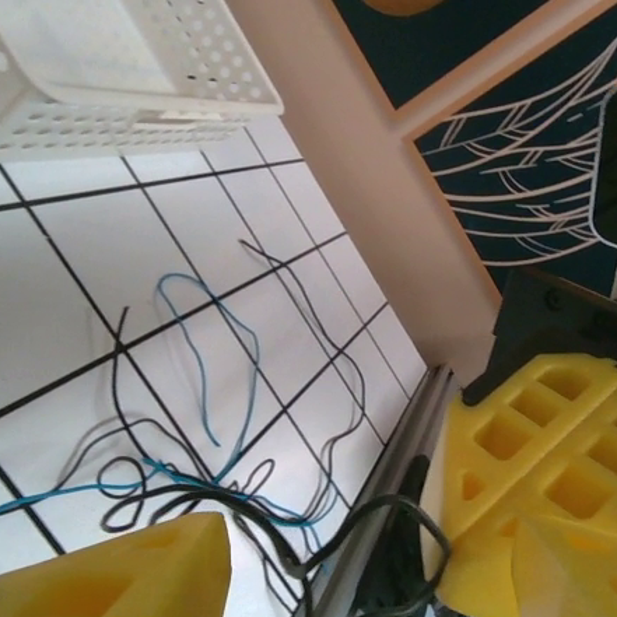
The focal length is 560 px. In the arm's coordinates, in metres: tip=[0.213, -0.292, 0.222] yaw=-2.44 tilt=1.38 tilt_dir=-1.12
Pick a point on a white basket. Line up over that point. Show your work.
White basket: pixel (24, 80)
Where the gripper would land: left of the image
Offset right in the image ≈ -0.097 m (measured parallel to the ground, though from here the point appears right of the landing spot)
Offset up in the image ≈ 0.222 m
Image right, in the arm's axes = (cos(yaw), sin(yaw)) = (cos(-2.44), sin(-2.44)) = (-0.764, -0.645)
Image up, in the arm's axes = (-sin(yaw), cos(yaw)) = (0.645, -0.764)
Move = offset right * image right + offset up * image up = -0.097 * (-0.764, -0.645) + 0.222 * (0.645, -0.764) = (0.217, -0.107) m
New position = tip + move = (0.213, -0.292) + (0.217, -0.107) = (0.430, -0.399) m
Distance to move = sqrt(0.217^2 + (-0.107)^2) = 0.242 m
Lined up before the move (within 0.02 m)? 0.242 >= 0.02, so no
